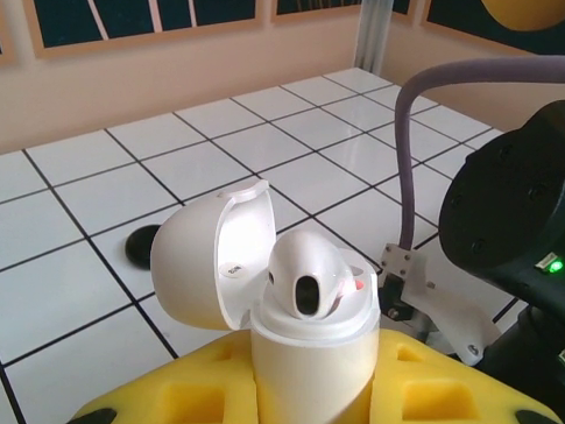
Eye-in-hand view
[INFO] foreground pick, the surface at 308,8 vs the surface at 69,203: surface at 69,203
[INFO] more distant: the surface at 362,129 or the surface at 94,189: surface at 362,129
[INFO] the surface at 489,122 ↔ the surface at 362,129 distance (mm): 259
